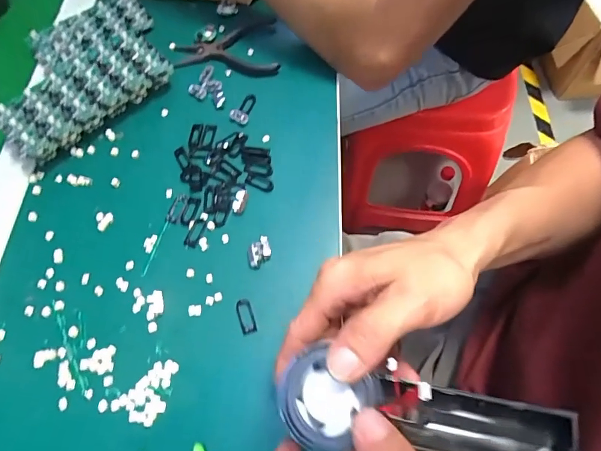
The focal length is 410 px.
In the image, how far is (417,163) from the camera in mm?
1073

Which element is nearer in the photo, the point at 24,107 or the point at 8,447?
the point at 8,447

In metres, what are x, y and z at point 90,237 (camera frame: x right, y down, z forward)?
(-0.188, 0.011, 0.363)

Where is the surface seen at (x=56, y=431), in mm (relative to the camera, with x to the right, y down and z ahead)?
(-179, 150, 297)

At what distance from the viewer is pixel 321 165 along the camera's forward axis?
1.251 feet

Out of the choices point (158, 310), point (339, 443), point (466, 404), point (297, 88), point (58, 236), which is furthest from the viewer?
point (297, 88)

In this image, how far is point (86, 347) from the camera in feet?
1.056

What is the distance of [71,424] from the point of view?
29.8cm

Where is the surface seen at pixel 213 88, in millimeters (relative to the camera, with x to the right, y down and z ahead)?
(-91, -143, 425)

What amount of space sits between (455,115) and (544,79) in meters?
0.685

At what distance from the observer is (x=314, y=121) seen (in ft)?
1.314

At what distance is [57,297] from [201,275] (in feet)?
0.396

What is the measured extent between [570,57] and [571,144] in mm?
1026

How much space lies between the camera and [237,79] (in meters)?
0.432

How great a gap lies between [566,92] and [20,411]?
1469mm

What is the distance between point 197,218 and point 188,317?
0.089m

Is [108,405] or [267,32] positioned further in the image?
[267,32]

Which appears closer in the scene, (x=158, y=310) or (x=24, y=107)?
(x=158, y=310)

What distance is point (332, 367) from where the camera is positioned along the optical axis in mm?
213

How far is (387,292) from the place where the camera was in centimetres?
22.4

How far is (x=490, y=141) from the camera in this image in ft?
2.529

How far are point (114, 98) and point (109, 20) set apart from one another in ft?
0.465

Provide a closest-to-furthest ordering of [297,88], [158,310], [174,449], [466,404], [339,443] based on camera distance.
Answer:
1. [339,443]
2. [466,404]
3. [174,449]
4. [158,310]
5. [297,88]
